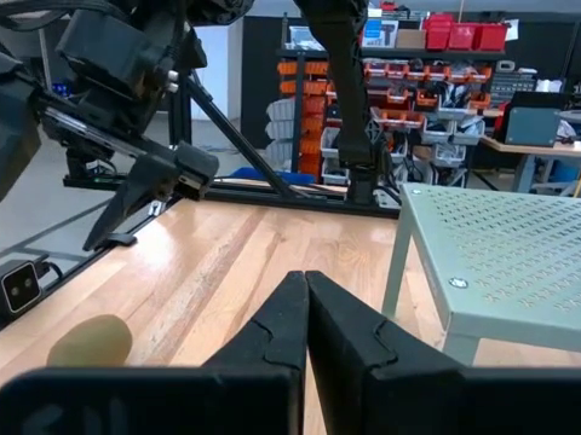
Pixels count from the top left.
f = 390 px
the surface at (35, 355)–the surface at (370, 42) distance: 2.30m
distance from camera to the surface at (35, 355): 0.35m
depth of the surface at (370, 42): 2.24m
